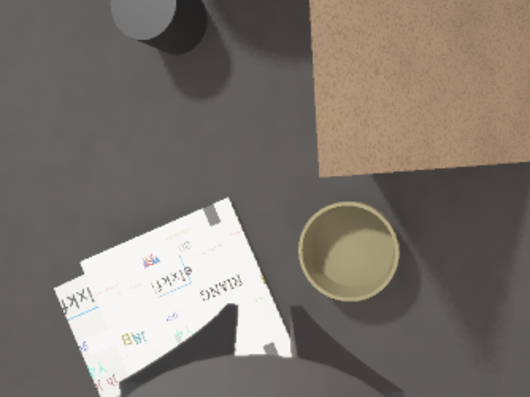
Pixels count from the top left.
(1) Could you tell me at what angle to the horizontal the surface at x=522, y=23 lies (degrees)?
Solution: 59°
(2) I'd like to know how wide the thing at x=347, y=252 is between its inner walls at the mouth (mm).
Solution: 49 millimeters
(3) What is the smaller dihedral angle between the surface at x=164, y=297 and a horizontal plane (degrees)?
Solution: 18°
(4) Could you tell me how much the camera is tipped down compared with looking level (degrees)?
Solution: 73°
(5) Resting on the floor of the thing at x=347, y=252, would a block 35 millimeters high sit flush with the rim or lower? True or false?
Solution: false
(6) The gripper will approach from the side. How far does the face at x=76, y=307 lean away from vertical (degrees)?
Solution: 90°
